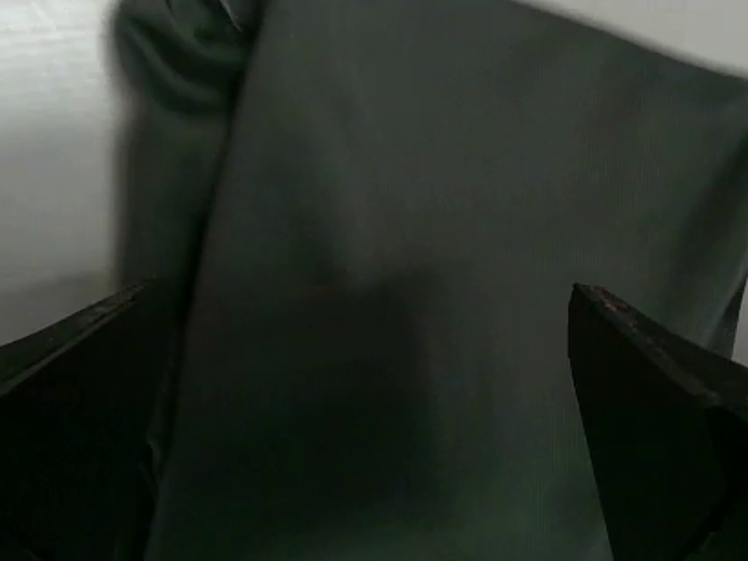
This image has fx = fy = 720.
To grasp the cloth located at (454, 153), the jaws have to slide right.
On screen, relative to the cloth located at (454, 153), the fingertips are lower.
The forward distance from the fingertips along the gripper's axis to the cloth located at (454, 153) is 0.078 m.
